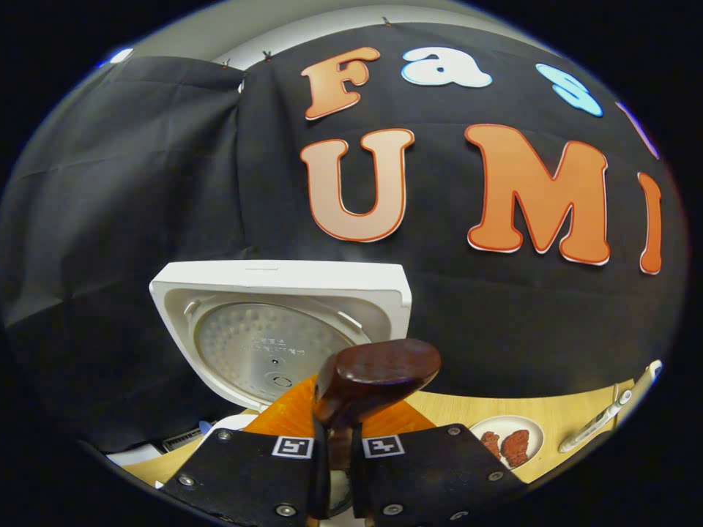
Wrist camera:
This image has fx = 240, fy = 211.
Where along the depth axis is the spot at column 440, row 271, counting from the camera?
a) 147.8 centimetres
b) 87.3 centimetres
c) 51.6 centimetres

c) 51.6 centimetres

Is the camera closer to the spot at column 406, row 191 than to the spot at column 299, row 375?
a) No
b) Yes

a) No

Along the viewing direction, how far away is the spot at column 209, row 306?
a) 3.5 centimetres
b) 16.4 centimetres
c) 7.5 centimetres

b) 16.4 centimetres

